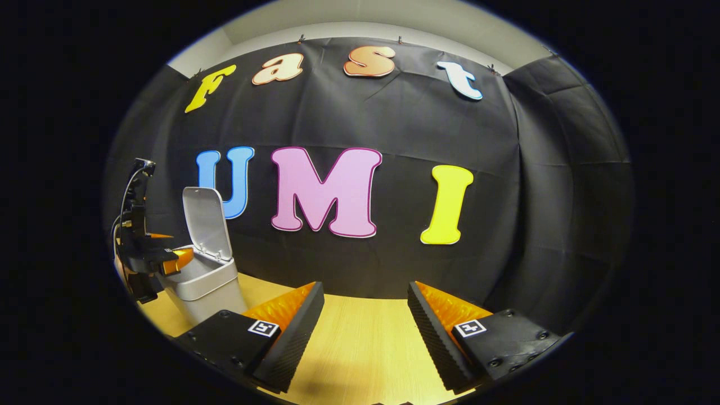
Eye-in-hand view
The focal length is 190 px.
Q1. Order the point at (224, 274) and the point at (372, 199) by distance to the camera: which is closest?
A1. point at (224, 274)

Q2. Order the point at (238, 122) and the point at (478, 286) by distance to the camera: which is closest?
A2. point at (238, 122)

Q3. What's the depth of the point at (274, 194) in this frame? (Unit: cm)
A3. 53.6

